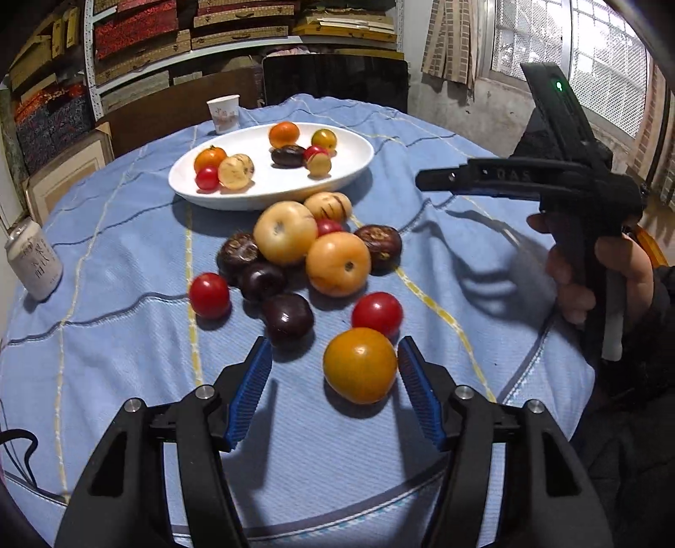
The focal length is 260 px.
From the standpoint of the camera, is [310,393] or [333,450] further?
[310,393]

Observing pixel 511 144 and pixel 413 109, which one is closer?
pixel 511 144

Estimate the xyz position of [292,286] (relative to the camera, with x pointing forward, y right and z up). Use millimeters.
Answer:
(184, -29, -6)

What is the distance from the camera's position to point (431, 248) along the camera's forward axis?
0.208m

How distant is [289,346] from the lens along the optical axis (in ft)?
0.497

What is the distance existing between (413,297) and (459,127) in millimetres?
1693

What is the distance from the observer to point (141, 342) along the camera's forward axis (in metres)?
0.144

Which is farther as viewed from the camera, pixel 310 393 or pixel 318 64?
pixel 318 64

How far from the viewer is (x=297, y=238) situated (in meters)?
0.163

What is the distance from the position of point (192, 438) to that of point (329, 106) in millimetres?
763

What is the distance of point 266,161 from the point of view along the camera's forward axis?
323 millimetres

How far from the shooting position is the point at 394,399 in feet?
0.417

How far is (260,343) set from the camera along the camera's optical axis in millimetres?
109

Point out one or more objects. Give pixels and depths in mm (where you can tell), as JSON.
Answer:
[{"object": "orange tomato", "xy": [360, 365], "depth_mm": 111}, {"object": "white oval plate", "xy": [190, 186]}, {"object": "meshed window", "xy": [599, 63]}]

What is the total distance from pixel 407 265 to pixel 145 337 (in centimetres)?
20.6

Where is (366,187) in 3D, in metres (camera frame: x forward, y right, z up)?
(0.287, 0.038, 0.105)

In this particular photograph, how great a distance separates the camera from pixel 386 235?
0.193m

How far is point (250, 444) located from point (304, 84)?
1.536 meters
